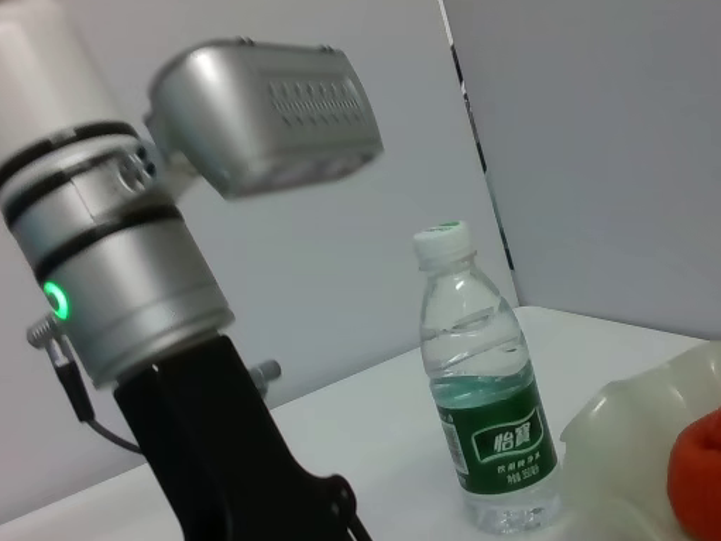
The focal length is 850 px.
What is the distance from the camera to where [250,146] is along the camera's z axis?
0.301 m

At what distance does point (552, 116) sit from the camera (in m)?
0.767

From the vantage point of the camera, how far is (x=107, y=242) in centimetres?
31.4

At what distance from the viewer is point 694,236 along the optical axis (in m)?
0.658

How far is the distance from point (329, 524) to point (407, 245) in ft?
1.886

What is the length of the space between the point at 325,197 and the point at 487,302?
0.413 m

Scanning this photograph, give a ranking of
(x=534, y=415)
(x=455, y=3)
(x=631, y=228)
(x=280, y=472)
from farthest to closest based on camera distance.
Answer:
(x=455, y=3)
(x=631, y=228)
(x=534, y=415)
(x=280, y=472)

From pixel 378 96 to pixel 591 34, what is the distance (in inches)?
9.54

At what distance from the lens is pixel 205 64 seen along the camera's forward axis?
0.304 m

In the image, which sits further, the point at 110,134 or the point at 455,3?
the point at 455,3

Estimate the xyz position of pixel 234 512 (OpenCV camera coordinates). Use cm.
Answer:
(-4.5, 8.6, 30.5)

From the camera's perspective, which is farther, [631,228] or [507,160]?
[507,160]

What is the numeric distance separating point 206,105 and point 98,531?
48.7 cm

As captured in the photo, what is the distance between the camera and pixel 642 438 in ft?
1.579

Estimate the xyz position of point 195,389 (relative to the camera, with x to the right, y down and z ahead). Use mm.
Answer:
(-60, 43, 313)

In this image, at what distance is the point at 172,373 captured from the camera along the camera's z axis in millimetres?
310

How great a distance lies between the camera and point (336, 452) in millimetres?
687

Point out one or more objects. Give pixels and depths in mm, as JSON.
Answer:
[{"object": "bottle", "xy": [487, 413], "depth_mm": 466}]
